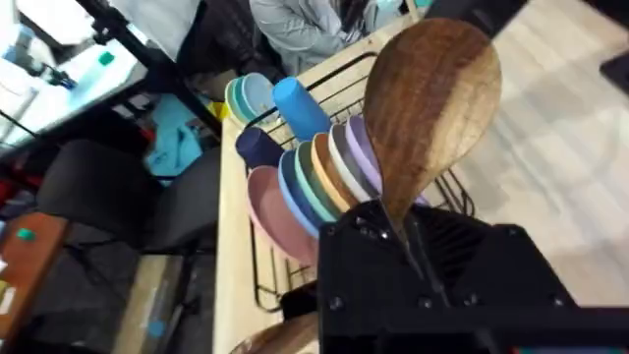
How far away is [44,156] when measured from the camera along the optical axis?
6.333 ft

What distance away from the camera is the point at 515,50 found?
0.616 metres

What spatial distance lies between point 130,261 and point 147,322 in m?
0.661

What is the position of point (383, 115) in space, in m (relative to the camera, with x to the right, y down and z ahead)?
(0.037, -0.033, 0.181)

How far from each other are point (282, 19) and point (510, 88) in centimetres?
86.5

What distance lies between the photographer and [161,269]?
196.2cm

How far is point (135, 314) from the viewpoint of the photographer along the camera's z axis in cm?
187.4

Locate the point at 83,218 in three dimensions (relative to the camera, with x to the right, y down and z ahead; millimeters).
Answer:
(-833, 138, 1304)

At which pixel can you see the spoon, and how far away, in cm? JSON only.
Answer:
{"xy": [428, 109], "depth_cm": 17.7}

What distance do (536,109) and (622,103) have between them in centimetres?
9.8

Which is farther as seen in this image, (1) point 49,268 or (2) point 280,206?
(1) point 49,268

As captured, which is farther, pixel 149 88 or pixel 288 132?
pixel 149 88

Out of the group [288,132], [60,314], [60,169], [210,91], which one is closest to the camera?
[288,132]

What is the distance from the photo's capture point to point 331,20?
1293 millimetres

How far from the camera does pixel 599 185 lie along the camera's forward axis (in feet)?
1.440

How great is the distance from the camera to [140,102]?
2.402 m

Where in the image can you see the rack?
(339, 73)

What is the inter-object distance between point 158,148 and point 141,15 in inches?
36.74

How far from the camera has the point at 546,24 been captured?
0.613m
